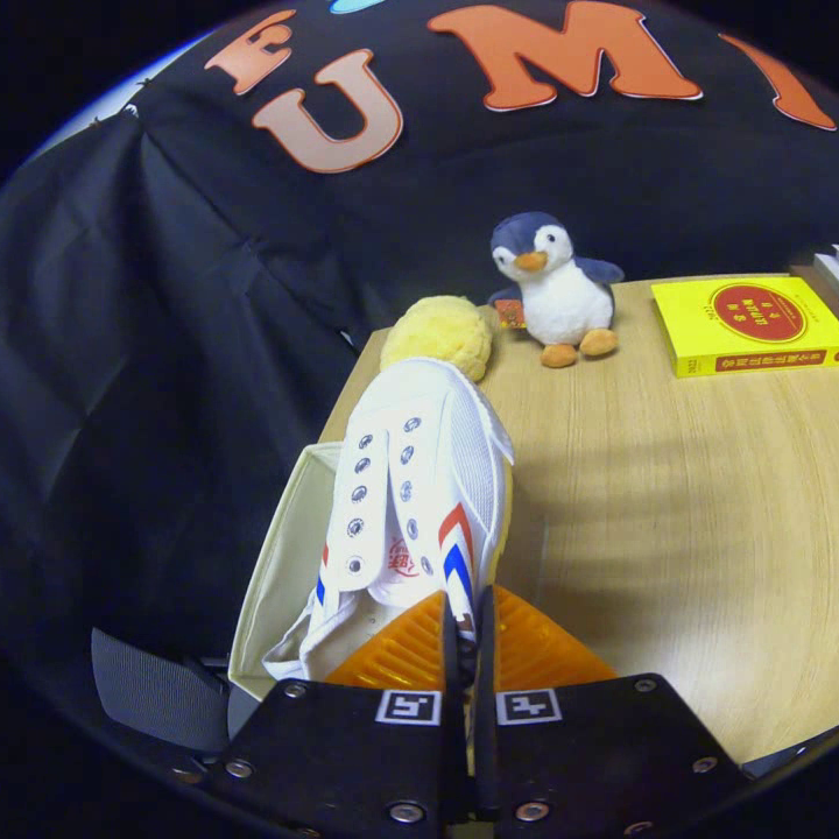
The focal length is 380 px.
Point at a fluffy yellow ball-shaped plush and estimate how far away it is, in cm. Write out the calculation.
Pixel: (437, 336)
Edge pixels: (389, 330), (493, 341)
Size in the image = √((493 − 389)² + (341 − 330)²) = 105 px
Physical size ≈ 14.2 cm
Depth = focal length × physical size ÷ size in the image = 380 × 14.2 ÷ 105 = 51.4 cm
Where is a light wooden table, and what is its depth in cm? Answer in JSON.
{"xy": [734, 512], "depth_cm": 29.7}
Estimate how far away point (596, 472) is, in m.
0.389
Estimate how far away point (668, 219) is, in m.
0.480
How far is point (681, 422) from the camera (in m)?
0.378
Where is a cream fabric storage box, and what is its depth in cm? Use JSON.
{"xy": [281, 572], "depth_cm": 29.2}
